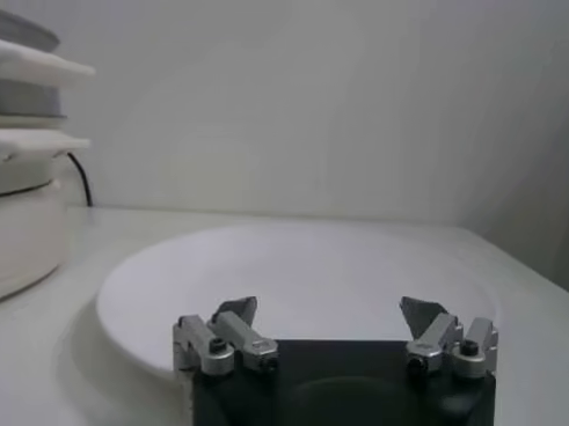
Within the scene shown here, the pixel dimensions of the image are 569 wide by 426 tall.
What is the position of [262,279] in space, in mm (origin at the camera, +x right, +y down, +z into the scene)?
(-21, 66, 376)

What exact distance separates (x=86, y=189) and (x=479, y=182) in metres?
0.658

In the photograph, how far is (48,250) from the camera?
0.360m

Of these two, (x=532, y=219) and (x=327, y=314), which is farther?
(x=532, y=219)

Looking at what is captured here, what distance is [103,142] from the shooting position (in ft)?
2.070

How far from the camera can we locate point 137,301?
0.294 metres

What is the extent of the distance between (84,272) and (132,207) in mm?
279

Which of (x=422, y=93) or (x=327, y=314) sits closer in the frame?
(x=327, y=314)

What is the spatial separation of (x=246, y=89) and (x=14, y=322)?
433mm

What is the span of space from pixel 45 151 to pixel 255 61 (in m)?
0.368

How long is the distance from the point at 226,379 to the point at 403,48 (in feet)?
1.881

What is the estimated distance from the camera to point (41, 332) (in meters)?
0.284

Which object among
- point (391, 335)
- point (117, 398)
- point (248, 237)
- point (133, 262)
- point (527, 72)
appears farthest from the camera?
point (527, 72)

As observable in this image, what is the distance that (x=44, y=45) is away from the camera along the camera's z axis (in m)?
0.338

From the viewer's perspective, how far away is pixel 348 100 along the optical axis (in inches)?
23.40

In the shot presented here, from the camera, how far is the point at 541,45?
0.561m

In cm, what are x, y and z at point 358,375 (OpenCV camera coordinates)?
(2.7, 6.0, 13.7)

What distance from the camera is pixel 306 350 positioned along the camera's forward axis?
0.509ft

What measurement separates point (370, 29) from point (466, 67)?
16.3 cm

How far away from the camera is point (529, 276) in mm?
421

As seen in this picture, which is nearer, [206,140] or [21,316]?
[21,316]

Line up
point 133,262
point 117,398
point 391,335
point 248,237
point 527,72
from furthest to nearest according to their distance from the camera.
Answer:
point 527,72
point 248,237
point 133,262
point 391,335
point 117,398

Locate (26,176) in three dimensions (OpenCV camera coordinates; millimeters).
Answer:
(-215, -30, 332)
